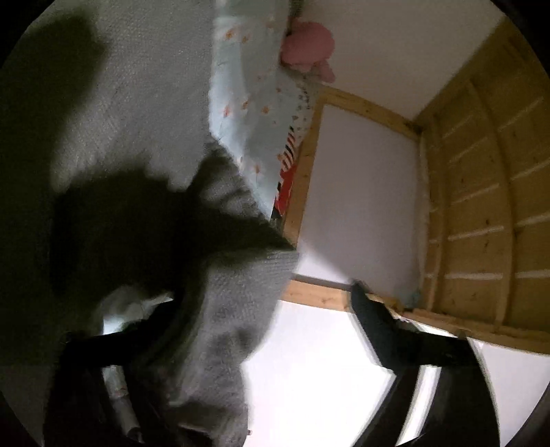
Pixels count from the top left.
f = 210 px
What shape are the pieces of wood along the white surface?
Long, straight strips

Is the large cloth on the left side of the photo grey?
Yes, dark grey

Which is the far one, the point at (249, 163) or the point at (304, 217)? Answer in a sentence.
The more distant is the point at (304, 217).

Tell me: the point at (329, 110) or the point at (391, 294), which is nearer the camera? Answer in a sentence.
That's the point at (391, 294).

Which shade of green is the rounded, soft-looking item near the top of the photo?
It isn't green; the rounded, soft-looking item is pink.

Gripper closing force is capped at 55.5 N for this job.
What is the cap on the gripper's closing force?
55.5 N

